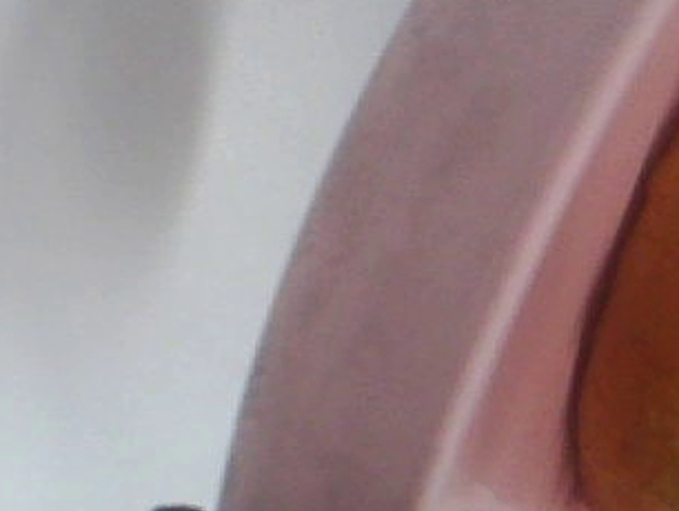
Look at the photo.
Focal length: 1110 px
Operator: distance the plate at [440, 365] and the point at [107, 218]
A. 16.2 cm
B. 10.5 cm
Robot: A.
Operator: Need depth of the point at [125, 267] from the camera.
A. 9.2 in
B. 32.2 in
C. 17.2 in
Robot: A.
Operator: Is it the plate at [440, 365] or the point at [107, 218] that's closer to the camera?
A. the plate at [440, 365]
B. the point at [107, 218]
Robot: A.
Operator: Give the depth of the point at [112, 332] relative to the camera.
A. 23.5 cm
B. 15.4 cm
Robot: A.
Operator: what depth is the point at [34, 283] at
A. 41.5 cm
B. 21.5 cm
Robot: B.
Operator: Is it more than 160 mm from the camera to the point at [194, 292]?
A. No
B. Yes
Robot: B.
